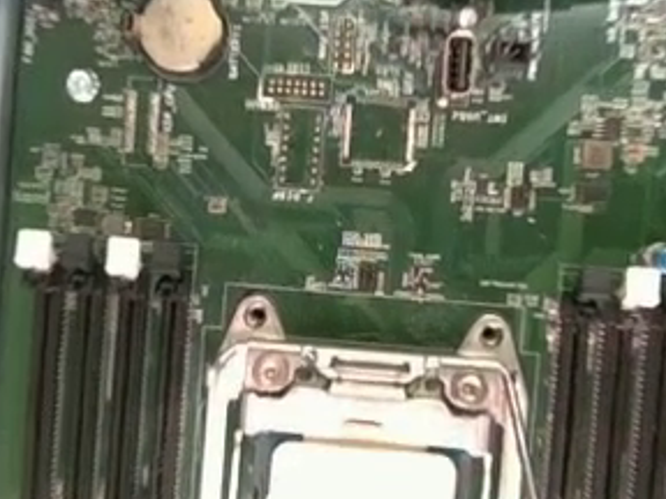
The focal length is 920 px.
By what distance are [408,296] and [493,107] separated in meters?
0.049

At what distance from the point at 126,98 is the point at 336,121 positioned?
0.167 ft

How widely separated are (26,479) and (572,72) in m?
0.162

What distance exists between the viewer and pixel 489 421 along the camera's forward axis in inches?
8.39

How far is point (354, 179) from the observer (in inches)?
8.63

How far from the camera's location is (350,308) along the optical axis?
8.64 inches

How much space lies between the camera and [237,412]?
21.7 centimetres

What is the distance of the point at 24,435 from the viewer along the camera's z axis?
220mm

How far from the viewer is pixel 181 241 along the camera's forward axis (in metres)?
0.220

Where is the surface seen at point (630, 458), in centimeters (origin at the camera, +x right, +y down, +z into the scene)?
(6.9, 4.9, 21.6)

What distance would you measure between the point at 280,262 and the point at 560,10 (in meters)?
0.089

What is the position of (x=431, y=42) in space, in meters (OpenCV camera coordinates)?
(0.023, -0.049, 0.218)

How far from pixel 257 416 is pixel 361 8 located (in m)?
0.100

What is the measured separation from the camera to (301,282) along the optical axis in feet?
0.720

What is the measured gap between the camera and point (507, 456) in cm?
21.8

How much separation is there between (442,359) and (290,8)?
3.57 inches

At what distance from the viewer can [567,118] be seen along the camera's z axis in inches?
8.60

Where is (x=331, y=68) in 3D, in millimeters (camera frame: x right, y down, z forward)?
(0, -43, 219)
